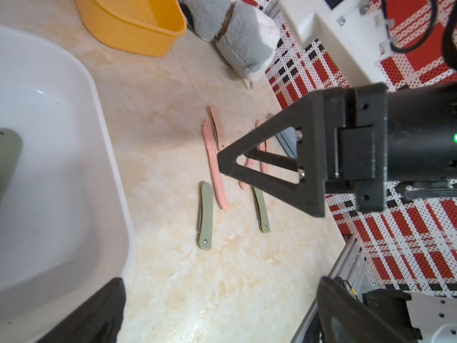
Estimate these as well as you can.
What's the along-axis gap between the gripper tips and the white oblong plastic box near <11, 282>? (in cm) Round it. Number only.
5
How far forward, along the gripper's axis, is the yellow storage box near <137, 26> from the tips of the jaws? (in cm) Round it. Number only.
29
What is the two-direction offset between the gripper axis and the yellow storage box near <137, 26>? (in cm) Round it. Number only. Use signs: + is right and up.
(-12, 14)
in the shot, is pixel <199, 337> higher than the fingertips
no
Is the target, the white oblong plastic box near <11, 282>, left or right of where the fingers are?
left
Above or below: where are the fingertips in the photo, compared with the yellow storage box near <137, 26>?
below
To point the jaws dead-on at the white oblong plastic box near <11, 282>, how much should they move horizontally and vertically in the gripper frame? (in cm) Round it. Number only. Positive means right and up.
(-18, -7)
